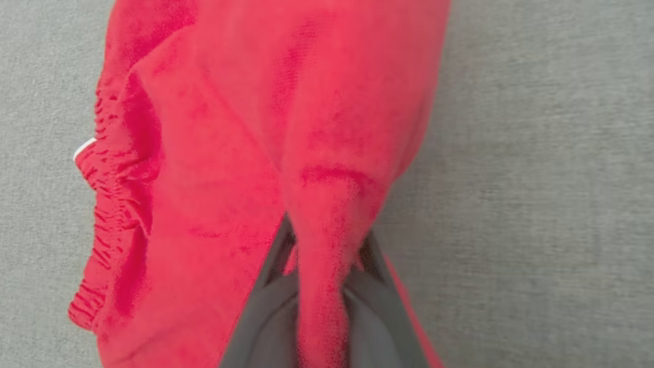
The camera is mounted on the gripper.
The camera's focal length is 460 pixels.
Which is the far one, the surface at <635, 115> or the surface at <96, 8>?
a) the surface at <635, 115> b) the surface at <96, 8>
b) the surface at <96, 8>

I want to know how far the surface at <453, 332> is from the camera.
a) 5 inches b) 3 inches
a) 5 inches

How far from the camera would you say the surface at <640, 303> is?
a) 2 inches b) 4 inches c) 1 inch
b) 4 inches

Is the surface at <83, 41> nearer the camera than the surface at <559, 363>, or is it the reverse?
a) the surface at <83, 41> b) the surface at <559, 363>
b) the surface at <559, 363>

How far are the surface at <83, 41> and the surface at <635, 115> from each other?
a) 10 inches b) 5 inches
a) 10 inches

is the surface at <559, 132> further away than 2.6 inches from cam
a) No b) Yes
b) Yes

